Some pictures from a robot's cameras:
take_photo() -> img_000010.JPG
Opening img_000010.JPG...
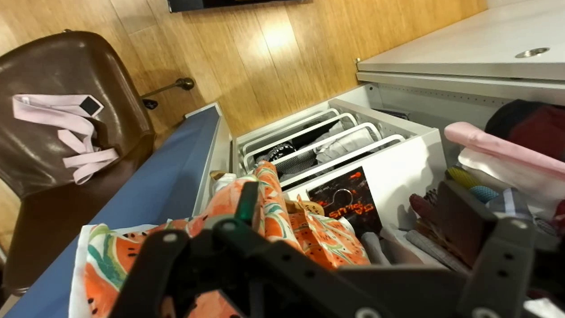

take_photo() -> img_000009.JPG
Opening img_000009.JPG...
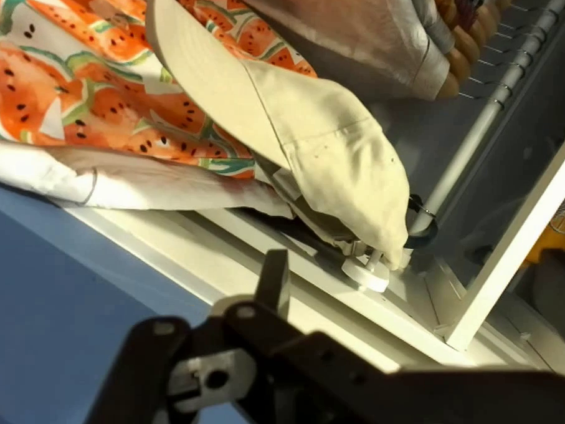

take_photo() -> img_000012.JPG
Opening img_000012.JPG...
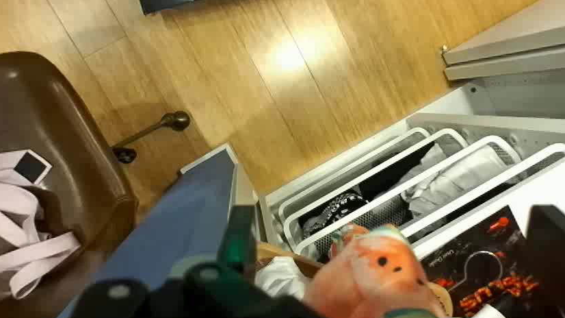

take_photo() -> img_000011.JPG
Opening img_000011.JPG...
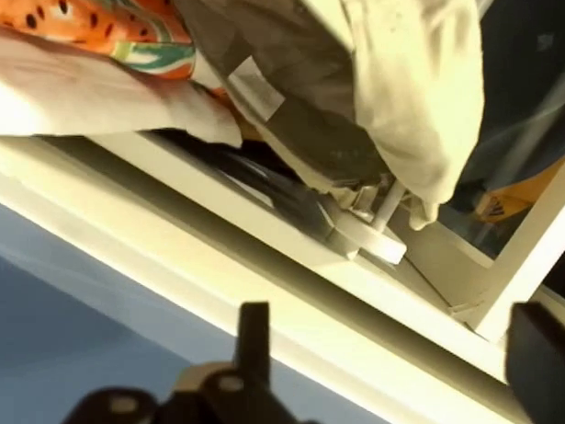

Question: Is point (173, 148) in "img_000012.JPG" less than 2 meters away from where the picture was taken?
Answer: Yes

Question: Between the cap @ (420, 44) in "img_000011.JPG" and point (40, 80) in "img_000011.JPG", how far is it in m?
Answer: About 0.175 meters

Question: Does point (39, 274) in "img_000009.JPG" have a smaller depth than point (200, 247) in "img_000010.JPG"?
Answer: No

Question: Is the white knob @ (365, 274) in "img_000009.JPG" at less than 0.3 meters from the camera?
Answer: No

